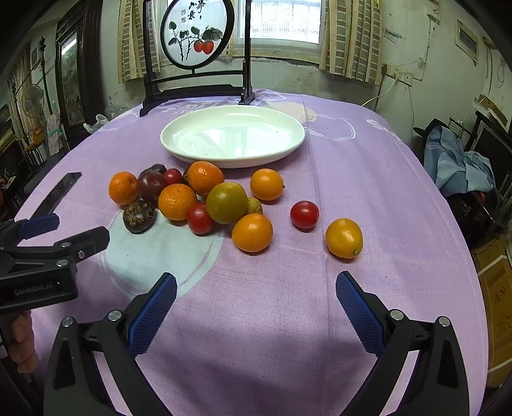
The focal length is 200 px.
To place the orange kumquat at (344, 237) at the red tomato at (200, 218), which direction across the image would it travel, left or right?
Left.
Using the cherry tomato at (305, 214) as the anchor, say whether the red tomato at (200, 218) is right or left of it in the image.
Left.
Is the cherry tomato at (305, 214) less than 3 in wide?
Yep.
